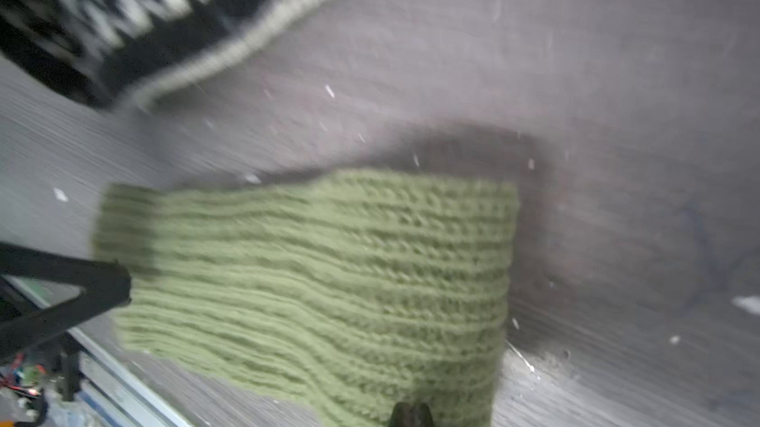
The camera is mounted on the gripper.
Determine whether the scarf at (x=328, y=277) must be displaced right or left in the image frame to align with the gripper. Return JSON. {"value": "right"}
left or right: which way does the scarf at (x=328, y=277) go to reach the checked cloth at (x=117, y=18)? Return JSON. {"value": "left"}
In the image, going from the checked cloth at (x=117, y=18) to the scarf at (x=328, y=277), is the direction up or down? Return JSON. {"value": "down"}
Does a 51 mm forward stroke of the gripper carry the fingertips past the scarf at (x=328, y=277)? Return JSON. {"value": true}
